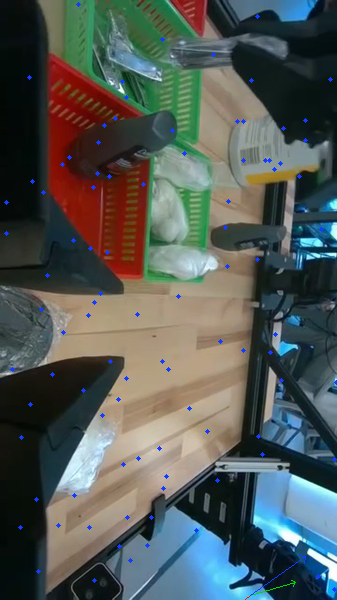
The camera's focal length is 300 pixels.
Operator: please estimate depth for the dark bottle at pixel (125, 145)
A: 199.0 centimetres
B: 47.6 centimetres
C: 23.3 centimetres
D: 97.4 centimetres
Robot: C
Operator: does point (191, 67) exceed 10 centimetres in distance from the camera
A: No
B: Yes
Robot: B
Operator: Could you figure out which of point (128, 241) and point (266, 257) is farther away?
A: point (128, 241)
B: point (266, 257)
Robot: B
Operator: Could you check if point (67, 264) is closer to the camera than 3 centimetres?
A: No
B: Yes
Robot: A
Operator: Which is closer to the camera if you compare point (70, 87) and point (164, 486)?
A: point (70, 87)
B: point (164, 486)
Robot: A
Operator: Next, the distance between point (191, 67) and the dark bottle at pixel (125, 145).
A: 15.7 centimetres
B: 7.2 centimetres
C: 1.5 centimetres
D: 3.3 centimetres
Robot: B
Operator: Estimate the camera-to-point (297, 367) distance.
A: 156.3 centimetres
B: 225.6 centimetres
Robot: B
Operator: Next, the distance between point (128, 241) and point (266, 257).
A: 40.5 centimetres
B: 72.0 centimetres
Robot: A
